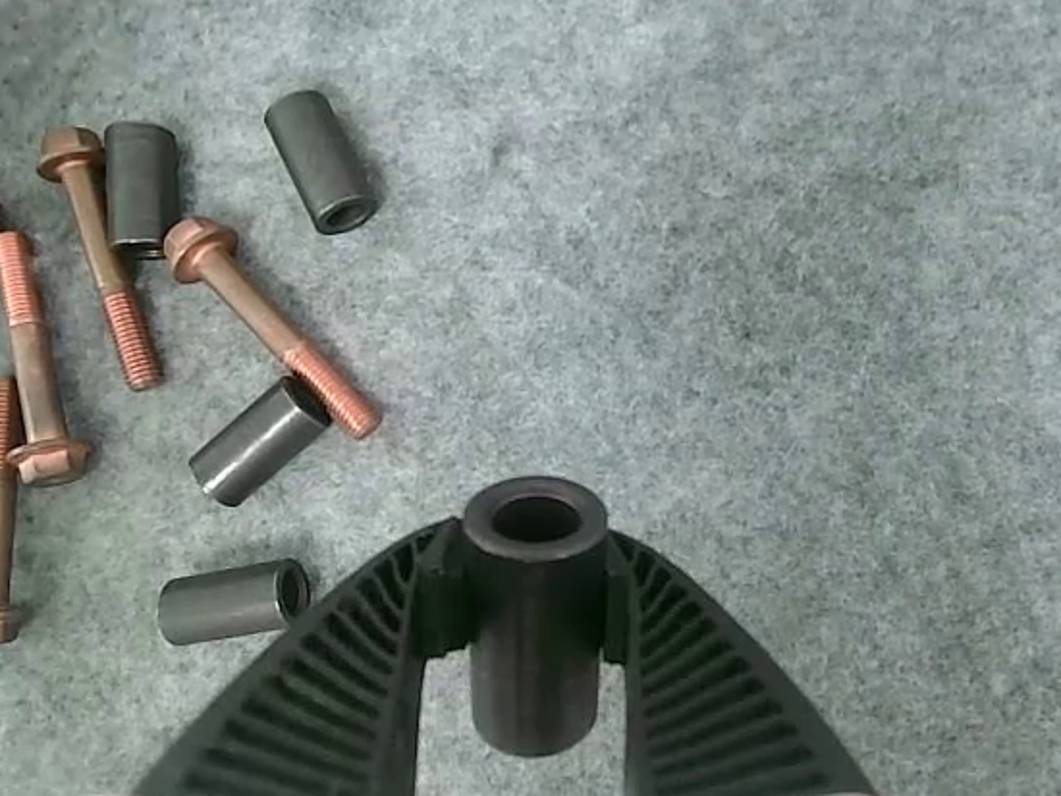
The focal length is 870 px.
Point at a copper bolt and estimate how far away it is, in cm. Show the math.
Pixel: (199, 245)
Opposite edges: (173, 227), (379, 411)
Size in the image = √((379 - 173)² + (411 - 227)²) = 276 px
Physical size ≈ 7.3 cm
Distance from the camera = focal length × physical size / size in the image = 870 × 7.3 / 276 = 23.0 cm
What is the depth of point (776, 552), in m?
0.220
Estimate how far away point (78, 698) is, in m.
0.246
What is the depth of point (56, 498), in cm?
25.1
